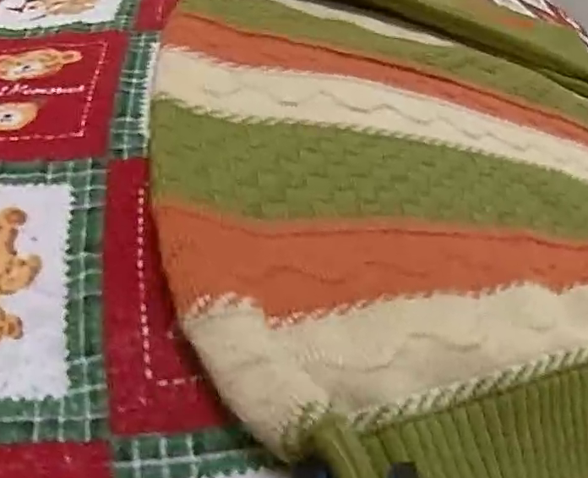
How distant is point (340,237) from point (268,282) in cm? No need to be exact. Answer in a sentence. That's roughly 3 centimeters.
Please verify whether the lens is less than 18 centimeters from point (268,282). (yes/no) yes
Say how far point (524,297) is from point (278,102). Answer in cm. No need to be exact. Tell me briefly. Close to 12 centimeters.
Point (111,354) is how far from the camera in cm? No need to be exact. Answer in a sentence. I'd estimate 12 centimeters.
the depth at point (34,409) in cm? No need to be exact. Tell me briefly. Around 11 centimeters.
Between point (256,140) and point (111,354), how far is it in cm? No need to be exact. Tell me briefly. About 10 centimeters, straight-line.
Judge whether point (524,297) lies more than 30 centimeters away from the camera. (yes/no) no
